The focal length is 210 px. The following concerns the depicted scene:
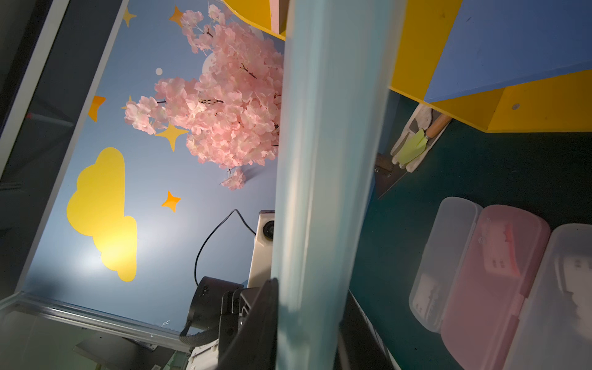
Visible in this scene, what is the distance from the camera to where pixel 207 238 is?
697 mm

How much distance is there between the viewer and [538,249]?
0.250 metres

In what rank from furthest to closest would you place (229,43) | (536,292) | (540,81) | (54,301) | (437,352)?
1. (54,301)
2. (229,43)
3. (437,352)
4. (540,81)
5. (536,292)

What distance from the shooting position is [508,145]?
1.085 feet

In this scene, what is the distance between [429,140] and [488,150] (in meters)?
0.146

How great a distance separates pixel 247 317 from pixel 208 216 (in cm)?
69.6

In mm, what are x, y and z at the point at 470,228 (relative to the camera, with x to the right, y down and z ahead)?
(279, 82, 332)

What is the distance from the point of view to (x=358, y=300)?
58.1cm

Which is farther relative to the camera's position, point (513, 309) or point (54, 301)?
point (54, 301)

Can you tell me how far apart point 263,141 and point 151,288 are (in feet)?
2.004

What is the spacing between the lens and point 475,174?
36.9 cm

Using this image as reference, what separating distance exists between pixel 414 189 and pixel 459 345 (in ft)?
0.958

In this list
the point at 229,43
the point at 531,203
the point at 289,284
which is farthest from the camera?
the point at 229,43

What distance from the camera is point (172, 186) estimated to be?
0.686 metres

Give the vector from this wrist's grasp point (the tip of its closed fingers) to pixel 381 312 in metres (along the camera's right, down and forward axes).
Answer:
(0.198, 0.251, 0.388)

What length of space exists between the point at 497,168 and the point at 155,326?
985 mm

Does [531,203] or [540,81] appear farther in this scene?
[540,81]

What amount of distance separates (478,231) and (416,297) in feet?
0.521

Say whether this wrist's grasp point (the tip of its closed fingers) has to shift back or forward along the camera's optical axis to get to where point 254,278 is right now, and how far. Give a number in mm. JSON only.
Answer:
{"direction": "forward", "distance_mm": 116}

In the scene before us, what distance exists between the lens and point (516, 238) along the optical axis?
0.271 metres

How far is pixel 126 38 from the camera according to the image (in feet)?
2.192

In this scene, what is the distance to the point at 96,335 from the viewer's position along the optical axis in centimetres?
65.2

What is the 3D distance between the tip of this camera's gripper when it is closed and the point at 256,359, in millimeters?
42

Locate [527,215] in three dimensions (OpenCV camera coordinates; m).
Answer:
(0.301, 0.051, 0.269)

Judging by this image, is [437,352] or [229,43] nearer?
[437,352]

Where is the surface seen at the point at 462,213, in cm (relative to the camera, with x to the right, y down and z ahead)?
(28.4, 6.5, 35.5)

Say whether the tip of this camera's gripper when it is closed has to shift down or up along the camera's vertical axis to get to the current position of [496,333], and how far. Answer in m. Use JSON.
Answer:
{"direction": "down", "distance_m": 0.140}
